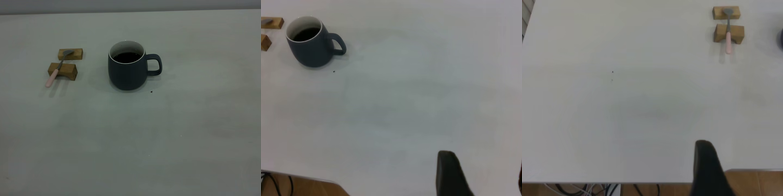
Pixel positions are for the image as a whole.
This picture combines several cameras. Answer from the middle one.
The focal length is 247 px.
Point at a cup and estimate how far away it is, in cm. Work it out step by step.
Position in the image: (311, 49)
Edges: (292, 52), (328, 32)
Size in the image = √((328 − 292)² + (52 − 32)²) = 41 px
Physical size ≈ 9.4 cm
Depth = focal length × physical size / size in the image = 247 × 9.4 / 41 = 56.6 cm
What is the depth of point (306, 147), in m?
0.51
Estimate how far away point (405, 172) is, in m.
0.47
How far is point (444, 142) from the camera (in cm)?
49.9
